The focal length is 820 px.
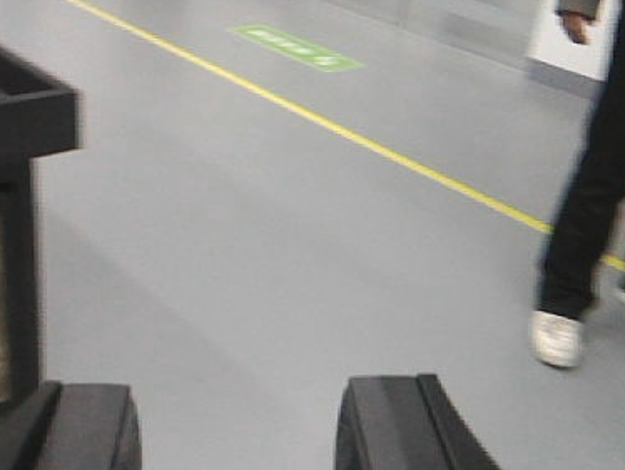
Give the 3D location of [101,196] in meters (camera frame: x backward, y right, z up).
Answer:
(-2.532, -0.661, 0.119)

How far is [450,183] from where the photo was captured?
9.840 feet

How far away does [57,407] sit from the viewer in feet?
0.373

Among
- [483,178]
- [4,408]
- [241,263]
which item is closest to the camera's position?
[4,408]

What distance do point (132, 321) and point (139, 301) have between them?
0.094m

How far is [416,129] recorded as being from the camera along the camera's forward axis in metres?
3.453

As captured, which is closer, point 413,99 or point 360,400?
point 360,400

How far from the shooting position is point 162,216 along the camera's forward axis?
2.479 m

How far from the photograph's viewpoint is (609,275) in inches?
100.83

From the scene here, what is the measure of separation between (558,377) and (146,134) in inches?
66.46

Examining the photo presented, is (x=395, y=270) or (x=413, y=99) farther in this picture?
(x=413, y=99)

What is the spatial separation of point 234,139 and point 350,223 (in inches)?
27.17

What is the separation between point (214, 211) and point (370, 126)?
1.062 metres

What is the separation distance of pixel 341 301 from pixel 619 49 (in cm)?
89.9

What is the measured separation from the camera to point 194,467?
5.290 feet

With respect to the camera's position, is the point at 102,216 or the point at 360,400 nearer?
the point at 360,400

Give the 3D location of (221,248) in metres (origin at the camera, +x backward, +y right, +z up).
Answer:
(-2.365, -0.263, -0.039)

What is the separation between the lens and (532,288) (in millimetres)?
2425

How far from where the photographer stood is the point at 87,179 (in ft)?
8.609

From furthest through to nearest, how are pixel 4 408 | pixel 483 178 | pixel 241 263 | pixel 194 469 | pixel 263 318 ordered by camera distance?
pixel 483 178 → pixel 241 263 → pixel 263 318 → pixel 194 469 → pixel 4 408

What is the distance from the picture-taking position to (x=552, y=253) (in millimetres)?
2146

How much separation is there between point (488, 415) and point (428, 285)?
0.534 metres

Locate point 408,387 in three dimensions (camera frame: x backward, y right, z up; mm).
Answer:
(-123, 14, -22)
